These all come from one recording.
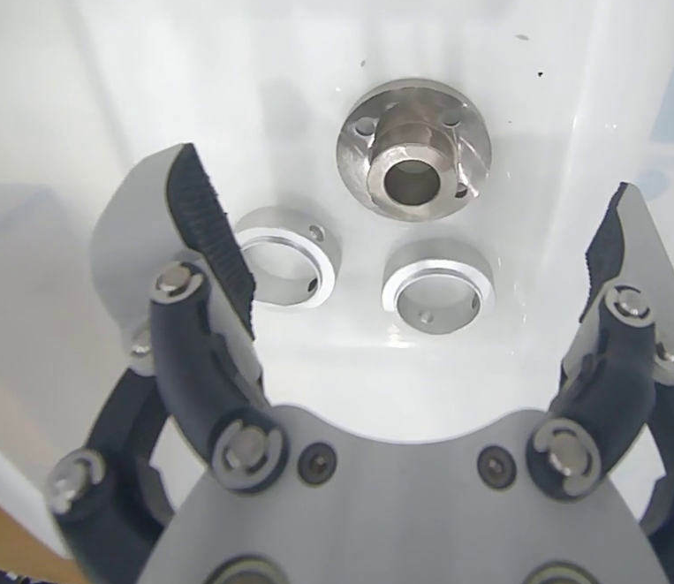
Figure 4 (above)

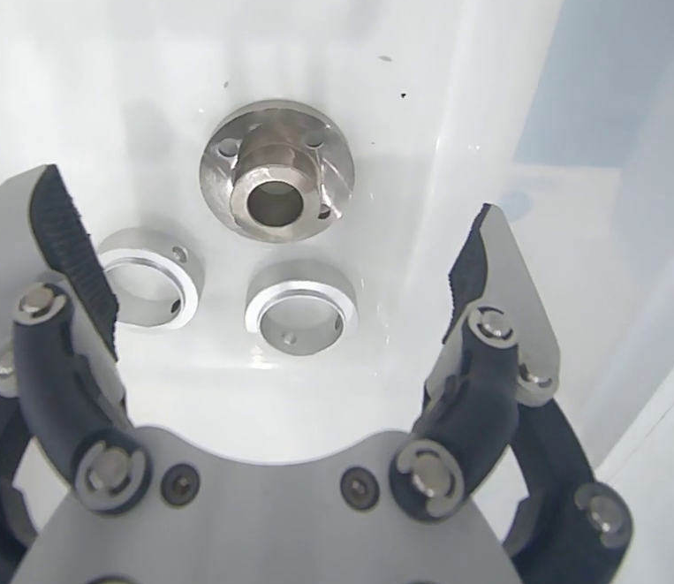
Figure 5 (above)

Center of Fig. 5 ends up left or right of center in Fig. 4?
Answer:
right
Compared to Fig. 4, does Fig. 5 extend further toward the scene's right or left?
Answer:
right
